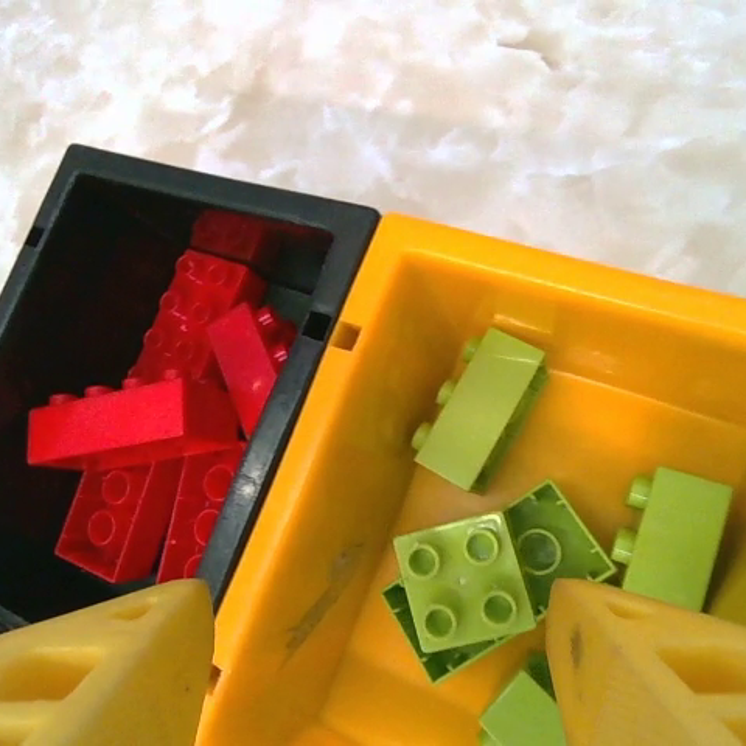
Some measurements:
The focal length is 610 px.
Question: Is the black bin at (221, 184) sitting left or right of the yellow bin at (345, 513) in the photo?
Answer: left

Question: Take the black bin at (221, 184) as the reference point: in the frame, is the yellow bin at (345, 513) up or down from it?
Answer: down

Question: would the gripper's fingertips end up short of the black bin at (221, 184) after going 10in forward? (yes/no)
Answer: No.

